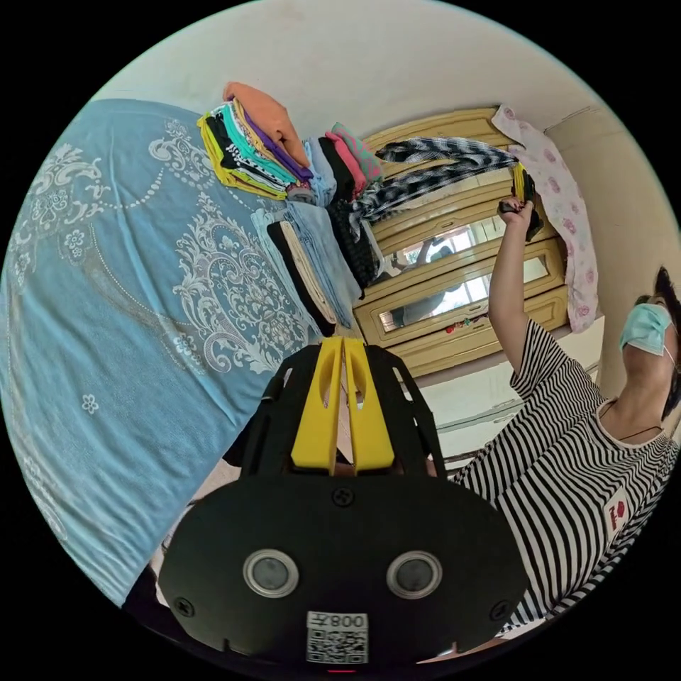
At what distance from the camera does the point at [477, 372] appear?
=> It's 153.4 cm away.
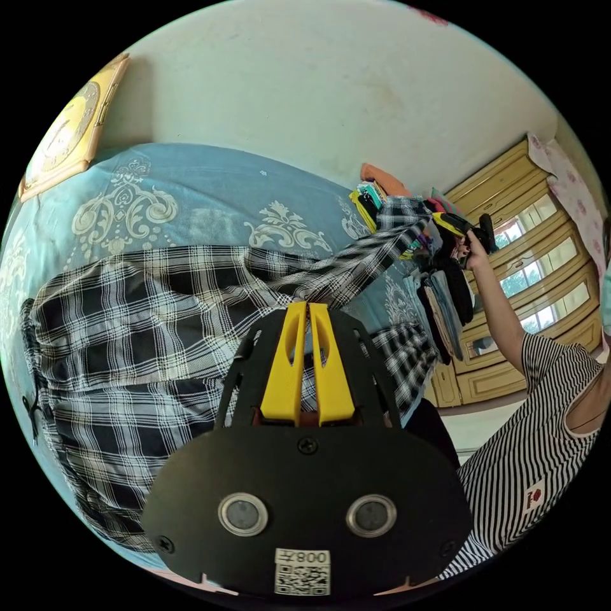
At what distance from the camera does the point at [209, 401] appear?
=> It's 22.3 cm away.
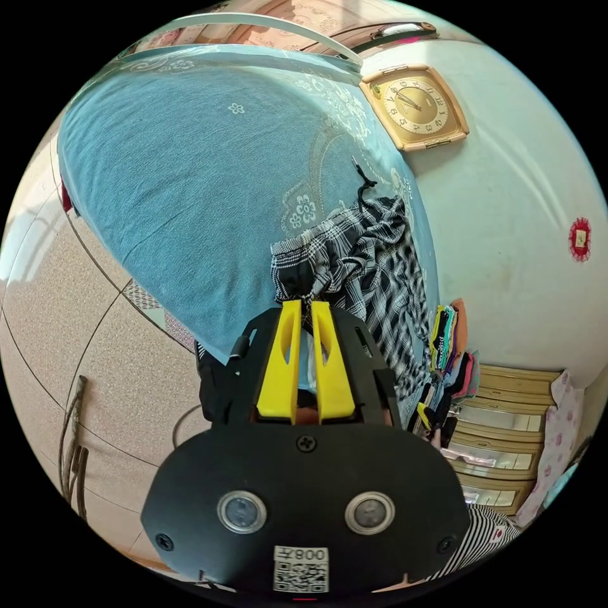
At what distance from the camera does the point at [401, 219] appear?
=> It's 42.0 cm away.
